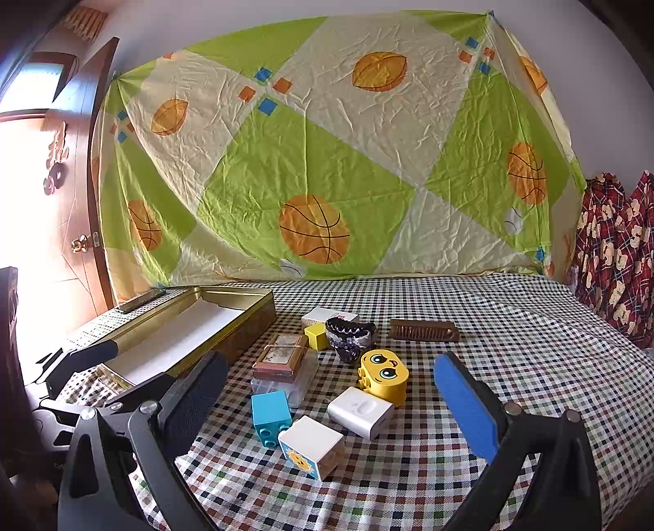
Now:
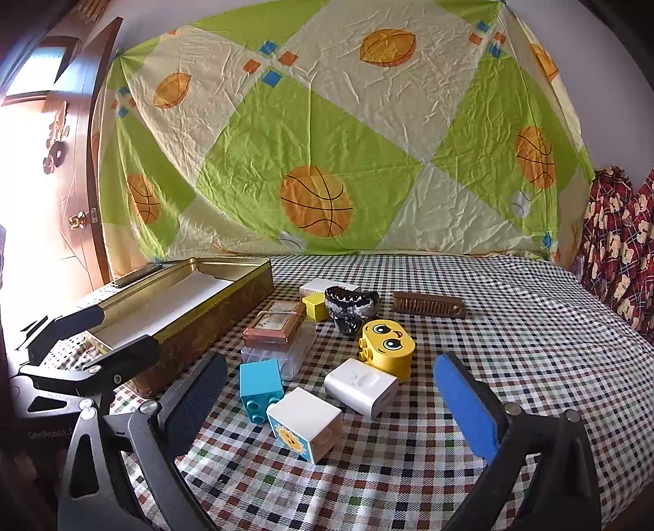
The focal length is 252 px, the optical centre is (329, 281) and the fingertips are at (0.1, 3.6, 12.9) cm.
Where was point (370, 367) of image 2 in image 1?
[368, 394]
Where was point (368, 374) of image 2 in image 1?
[367, 402]
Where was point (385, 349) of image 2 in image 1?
[381, 379]
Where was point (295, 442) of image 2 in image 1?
[304, 463]
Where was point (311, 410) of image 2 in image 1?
[317, 434]
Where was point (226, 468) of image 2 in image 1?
[244, 487]
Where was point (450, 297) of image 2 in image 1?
[444, 321]
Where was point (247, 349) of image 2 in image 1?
[255, 381]
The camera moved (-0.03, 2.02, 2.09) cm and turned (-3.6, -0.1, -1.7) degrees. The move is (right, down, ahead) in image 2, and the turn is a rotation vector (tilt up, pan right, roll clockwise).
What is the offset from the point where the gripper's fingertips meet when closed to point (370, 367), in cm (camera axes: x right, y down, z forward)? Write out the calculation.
Same point in image 1: (368, 394)
Lens distortion: too large to triangulate
Estimated depth ≈ 19.2 cm
Right of the camera ≈ 3.2 cm
Down from the camera ≈ 6.9 cm
Offset = (right, down, depth) - fingertips = (3.2, 6.9, 19.2) - (0.1, 3.6, 12.9) = (3.1, 3.3, 6.3) cm
If I closed now, would that point be between the fingertips? no
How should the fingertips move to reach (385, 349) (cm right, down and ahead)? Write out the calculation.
Same point in image 1: (381, 379)
Lens distortion: too large to triangulate
Estimated depth ≈ 19.6 cm
Right of the camera ≈ 4.5 cm
Down from the camera ≈ 5.6 cm
Offset = (right, down, depth) - fingertips = (4.5, 5.6, 19.6) - (0.1, 3.6, 12.9) = (4.4, 2.0, 6.7) cm
If I closed now, would that point be between the fingertips? no
